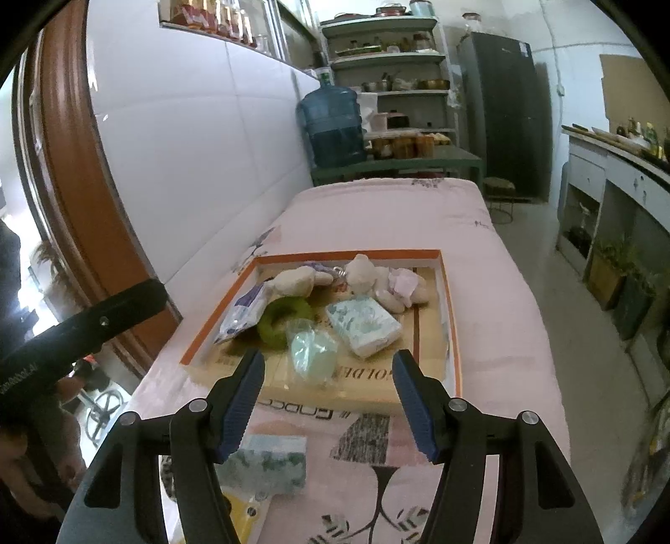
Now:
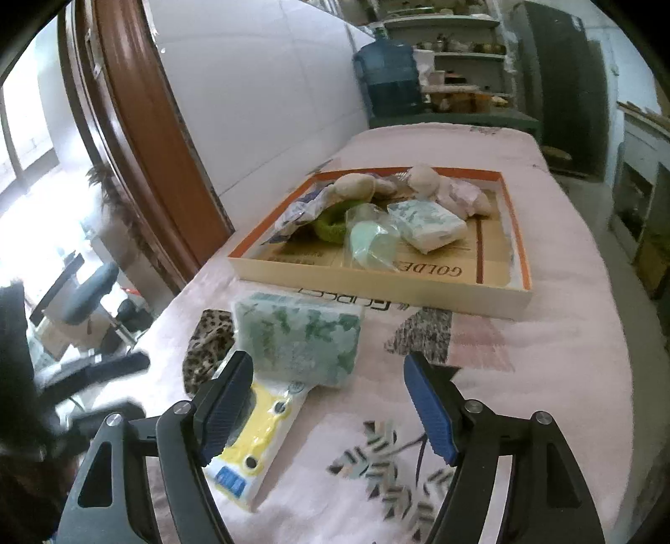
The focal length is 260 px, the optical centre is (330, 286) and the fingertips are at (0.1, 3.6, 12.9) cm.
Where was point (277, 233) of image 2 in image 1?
[222, 338]
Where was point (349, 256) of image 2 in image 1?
[292, 369]
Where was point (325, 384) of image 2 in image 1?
[285, 493]
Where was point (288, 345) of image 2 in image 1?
[249, 474]
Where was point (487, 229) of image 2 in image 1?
[424, 320]
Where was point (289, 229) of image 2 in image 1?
[233, 335]
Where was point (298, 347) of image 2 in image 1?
[258, 475]
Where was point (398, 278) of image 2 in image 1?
[338, 397]
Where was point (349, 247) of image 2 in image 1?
[291, 360]
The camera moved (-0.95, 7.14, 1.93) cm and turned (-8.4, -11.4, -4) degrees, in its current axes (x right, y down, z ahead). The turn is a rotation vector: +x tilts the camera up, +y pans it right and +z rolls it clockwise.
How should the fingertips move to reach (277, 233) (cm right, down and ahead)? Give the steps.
Match in image 1: (222, 338)
Lens distortion: too large to triangulate
Depth by eye ~ 28.7 cm
Right of the camera ~ -6.1 cm
Down from the camera ~ -6.1 cm
From the fingertips = (right, down, depth) - fingertips = (-6.1, -6.1, 28.7) - (0.1, 3.6, 12.9) = (-6.2, -9.7, 15.8) cm
Between the fingers? no
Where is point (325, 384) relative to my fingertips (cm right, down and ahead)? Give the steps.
Match in image 1: (285, 493)
Lens distortion: too large to triangulate
Depth by eye ~ 15.1 cm
Right of the camera ~ -0.3 cm
Down from the camera ~ 6.0 cm
From the fingertips = (right, down, depth) - fingertips = (-0.3, 6.0, 15.1) - (0.1, 3.6, 12.9) = (-0.4, 2.4, 2.2) cm
Between the fingers? no
